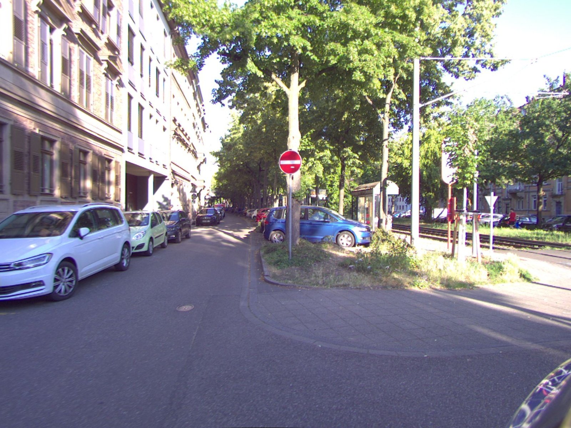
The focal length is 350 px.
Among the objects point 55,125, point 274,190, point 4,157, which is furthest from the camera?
point 274,190

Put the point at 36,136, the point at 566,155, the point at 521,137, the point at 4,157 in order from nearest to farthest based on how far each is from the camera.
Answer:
1. the point at 4,157
2. the point at 36,136
3. the point at 566,155
4. the point at 521,137

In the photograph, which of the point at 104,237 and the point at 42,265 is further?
the point at 104,237

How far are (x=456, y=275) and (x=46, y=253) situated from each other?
8038mm

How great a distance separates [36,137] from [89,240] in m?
6.83

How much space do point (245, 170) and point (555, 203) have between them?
43124 mm

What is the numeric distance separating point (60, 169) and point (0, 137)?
2.95 m

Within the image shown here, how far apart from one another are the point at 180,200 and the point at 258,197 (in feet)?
30.3

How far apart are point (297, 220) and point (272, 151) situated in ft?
46.5

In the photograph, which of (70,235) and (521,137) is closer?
(70,235)

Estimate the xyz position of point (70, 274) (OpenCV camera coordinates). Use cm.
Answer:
(-376, 102, 600)

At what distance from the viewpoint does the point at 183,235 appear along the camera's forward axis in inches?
758

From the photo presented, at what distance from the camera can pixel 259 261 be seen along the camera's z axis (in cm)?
1043

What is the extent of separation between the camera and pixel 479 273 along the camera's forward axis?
818 cm

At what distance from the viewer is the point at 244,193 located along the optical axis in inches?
2804

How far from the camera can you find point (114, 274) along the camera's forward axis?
8.05 metres

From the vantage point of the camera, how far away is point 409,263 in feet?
24.1

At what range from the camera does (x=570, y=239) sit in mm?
17456

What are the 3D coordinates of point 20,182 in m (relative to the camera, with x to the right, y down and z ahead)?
(-8.15, -0.93, 10.39)

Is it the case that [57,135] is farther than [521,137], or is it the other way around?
[521,137]

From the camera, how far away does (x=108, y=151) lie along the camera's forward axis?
17361mm

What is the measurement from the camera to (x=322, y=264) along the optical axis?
29.4 ft

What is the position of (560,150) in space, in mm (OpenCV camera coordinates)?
(20507, -4554, 27743)
